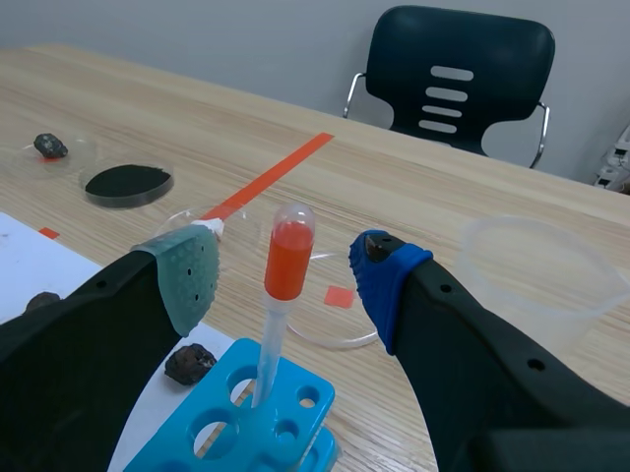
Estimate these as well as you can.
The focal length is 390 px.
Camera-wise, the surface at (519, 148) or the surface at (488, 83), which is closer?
surface at (488, 83)
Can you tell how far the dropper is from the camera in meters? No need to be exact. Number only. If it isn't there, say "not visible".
0.10
